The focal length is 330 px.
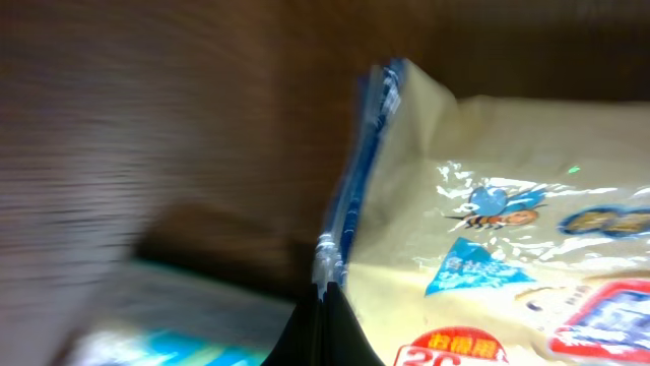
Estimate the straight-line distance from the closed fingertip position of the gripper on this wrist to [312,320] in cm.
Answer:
2.5

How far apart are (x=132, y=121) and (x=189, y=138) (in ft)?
0.045

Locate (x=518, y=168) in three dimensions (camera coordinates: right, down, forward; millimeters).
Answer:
(53, -4, 91)

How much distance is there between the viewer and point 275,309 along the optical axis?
112 mm

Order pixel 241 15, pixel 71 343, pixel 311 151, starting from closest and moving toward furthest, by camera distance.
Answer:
pixel 241 15, pixel 311 151, pixel 71 343

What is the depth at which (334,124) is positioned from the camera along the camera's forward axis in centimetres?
8.5

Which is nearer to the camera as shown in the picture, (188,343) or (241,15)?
(241,15)

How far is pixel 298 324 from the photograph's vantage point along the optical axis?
0.226 feet

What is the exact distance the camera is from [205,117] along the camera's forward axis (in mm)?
82

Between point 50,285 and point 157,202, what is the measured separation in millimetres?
57

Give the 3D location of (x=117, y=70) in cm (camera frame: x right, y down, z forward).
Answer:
(-4.7, -2.5, 7.4)

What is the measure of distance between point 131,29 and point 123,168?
37 millimetres

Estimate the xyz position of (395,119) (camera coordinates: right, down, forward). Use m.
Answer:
(0.018, -0.017, 0.085)

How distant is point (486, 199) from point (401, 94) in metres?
0.042

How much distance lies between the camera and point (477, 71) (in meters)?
0.080

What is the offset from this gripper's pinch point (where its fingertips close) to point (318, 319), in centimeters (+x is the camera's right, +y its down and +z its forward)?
(-0.1, -0.4, -2.4)

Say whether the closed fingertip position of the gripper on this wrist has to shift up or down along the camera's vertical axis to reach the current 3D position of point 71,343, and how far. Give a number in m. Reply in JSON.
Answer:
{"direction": "down", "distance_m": 0.031}

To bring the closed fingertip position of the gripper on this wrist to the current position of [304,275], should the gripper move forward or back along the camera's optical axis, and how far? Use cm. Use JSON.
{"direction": "forward", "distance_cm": 2.4}

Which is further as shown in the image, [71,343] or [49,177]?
[71,343]

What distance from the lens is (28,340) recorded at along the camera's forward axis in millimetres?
130

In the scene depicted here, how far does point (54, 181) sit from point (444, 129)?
0.350 ft

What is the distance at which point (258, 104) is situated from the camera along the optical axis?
8.1 centimetres

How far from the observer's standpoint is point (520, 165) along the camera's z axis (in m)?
0.091

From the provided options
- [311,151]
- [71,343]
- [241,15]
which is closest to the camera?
[241,15]

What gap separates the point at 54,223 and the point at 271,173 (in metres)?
0.067

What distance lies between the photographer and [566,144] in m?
0.088
